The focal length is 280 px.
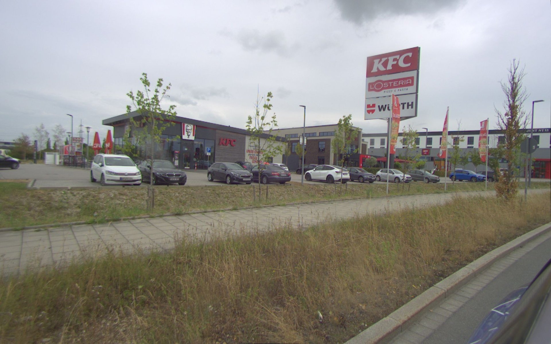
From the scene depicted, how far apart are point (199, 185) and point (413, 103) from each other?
39622mm

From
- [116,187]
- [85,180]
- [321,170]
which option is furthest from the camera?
[321,170]

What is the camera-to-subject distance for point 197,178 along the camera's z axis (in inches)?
882

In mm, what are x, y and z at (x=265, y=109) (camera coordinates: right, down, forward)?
(-332, -2784, 13877)

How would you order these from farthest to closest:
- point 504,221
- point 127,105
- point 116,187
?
point 116,187 > point 127,105 > point 504,221

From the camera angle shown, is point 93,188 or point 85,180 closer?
point 93,188

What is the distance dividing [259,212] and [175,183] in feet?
37.1

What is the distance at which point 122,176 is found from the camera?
567 inches

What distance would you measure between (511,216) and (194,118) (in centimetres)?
3429

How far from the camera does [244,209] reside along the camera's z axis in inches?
326

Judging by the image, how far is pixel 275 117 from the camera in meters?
13.6

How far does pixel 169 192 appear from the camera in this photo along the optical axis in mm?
14810

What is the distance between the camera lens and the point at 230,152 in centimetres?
4138

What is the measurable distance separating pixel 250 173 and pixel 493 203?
13262 mm

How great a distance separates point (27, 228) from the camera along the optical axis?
533cm

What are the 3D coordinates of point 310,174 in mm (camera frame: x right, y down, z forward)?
(3682, 497, 27106)

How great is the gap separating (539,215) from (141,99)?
13.4m

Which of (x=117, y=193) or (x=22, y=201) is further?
(x=117, y=193)

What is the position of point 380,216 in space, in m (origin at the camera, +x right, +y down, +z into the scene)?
(2.85, 1.21, 7.46)

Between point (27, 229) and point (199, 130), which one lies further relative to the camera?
point (199, 130)

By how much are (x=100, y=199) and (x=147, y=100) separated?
16.8ft

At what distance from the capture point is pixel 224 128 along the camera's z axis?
1587 inches

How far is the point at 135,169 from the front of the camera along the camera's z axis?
595 inches
